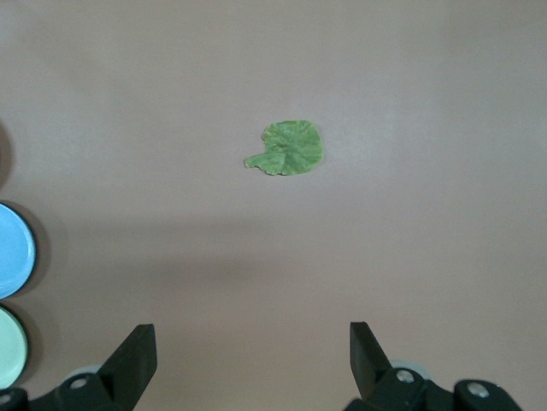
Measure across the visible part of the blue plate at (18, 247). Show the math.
Physical span ≈ 14.8 cm
Opposite edges: (17, 214), (17, 289)
Apparent span = 289 - 214 = 75 px
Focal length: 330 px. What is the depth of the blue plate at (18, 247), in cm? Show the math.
Distance = focal length · physical span / apparent span = 330 · 14.8 / 75 = 65.1 cm
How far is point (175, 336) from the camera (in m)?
0.664
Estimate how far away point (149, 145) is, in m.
0.630
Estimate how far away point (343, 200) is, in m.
0.634
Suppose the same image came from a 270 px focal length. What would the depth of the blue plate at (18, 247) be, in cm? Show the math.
Distance = focal length · physical span / apparent span = 270 · 14.8 / 75 = 53.3 cm
